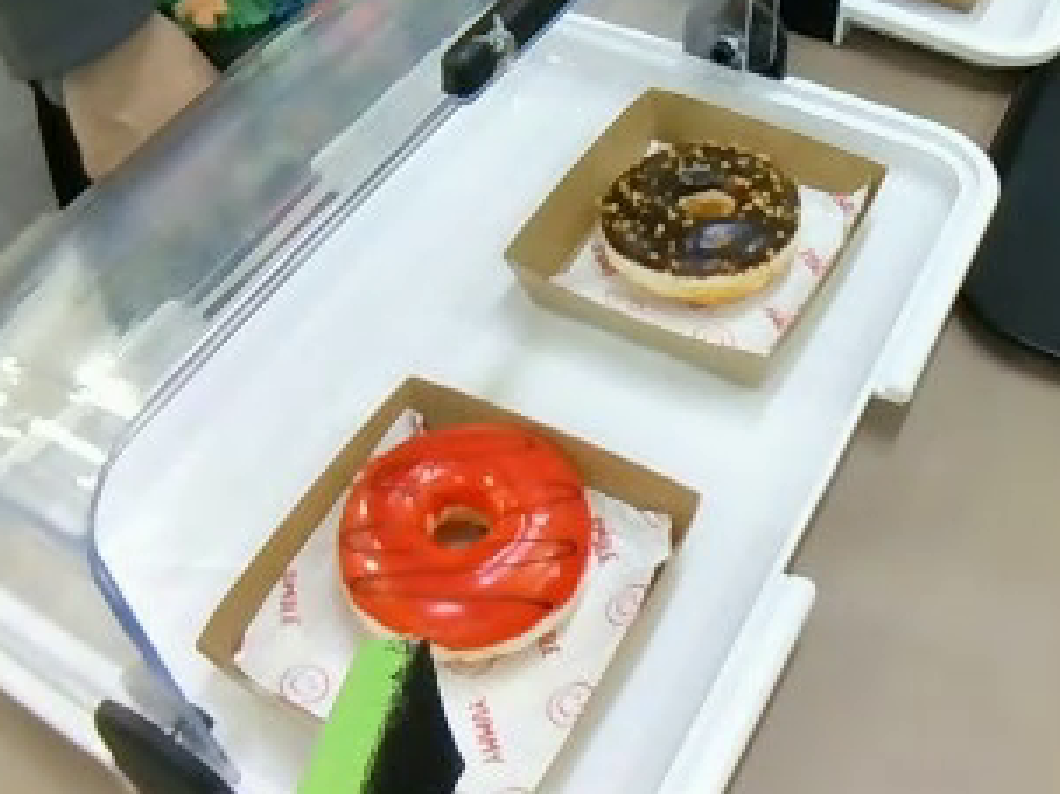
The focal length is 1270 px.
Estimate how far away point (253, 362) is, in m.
0.534
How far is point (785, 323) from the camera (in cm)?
56.1
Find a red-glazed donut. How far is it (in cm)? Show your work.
Position in the image: (463, 543)
Opposite edges: (341, 542), (589, 542)
Span in the image = 589 - 341 = 248 px
Physical span ~ 9.1 cm
Distance = focal length * physical span / span in the image = 1270 * 9.1 / 248 = 46.6 cm
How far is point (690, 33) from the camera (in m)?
0.663
